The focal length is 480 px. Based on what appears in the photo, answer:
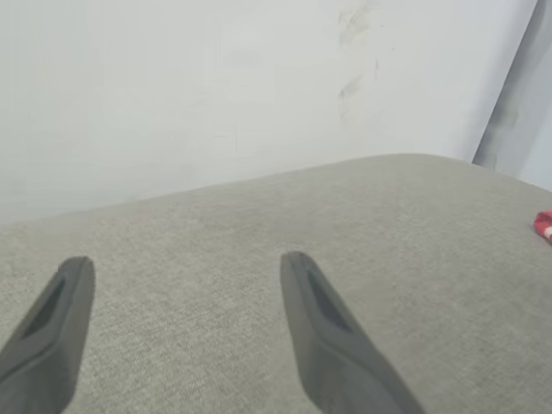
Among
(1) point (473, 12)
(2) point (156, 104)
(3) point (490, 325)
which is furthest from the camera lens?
(1) point (473, 12)

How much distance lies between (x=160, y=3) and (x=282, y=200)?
25.1 centimetres

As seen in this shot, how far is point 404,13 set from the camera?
739 mm

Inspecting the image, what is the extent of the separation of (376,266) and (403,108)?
626 millimetres

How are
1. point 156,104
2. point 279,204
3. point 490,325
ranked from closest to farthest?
1. point 490,325
2. point 279,204
3. point 156,104

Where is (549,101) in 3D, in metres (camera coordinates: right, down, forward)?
(0.502, -0.194, 0.953)

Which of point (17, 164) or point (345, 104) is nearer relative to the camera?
point (17, 164)

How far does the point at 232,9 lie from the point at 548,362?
45.0 centimetres

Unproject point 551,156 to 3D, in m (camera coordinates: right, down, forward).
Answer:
(0.533, -0.097, 1.001)

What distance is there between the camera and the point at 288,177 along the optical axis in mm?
419

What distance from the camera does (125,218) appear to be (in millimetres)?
289

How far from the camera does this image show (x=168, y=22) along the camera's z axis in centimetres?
47.5

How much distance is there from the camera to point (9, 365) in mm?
65

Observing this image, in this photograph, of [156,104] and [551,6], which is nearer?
[156,104]

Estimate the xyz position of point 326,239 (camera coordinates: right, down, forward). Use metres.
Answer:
(0.030, 0.020, 0.295)

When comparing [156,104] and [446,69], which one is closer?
[156,104]

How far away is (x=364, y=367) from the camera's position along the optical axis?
0.076 metres

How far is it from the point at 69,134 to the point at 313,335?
1.398ft

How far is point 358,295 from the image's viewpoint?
240 mm

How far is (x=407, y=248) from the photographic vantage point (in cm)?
30.3

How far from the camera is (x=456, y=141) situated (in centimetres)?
102.4

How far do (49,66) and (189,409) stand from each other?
14.21 inches

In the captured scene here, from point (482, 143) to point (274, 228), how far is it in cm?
91.1
